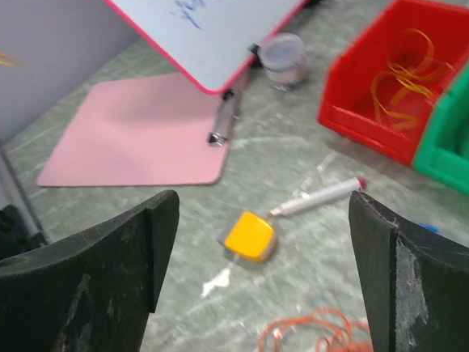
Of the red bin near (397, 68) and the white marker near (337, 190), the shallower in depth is the white marker.
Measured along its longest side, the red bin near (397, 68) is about 0.19 meters.
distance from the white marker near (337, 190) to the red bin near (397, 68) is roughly 0.20 meters
